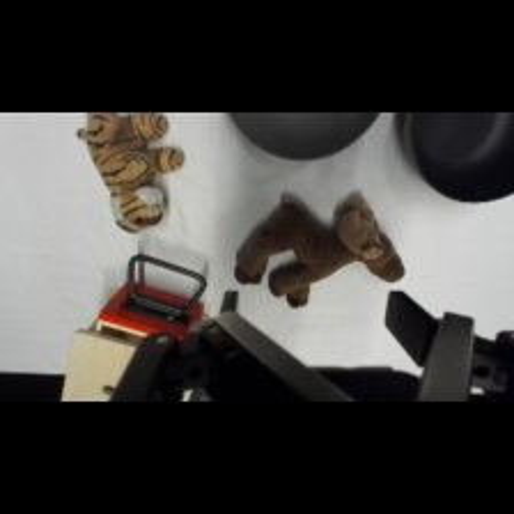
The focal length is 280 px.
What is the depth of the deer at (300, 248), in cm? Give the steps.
Actual span ≈ 19.1 cm
Edges: (234, 266), (379, 228)
Span in the image = √((379 - 234)² + (266 - 228)²) = 150 px
Distance from the camera = focal length · actual span / span in the image = 280 · 19.1 / 150 = 35.7 cm
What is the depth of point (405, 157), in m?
0.35
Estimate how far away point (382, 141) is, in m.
0.35
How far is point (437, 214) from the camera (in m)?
0.38
